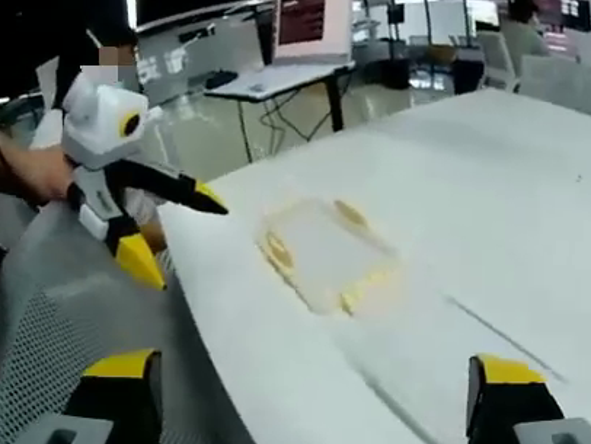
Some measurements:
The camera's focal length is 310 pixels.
Relative to the camera, the point at [569, 230] sits at a depth of 28 centimetres.
From where the picture was taken, the point at [371, 159] is about 53 centimetres away.
The depth of the point at [192, 58] exceeds that of the point at [374, 335] by 426 centimetres.
Between the point at [395, 408] and the point at [336, 144], the one that lies farther from the camera is the point at [336, 144].
The depth of the point at [136, 277] is 22 centimetres.
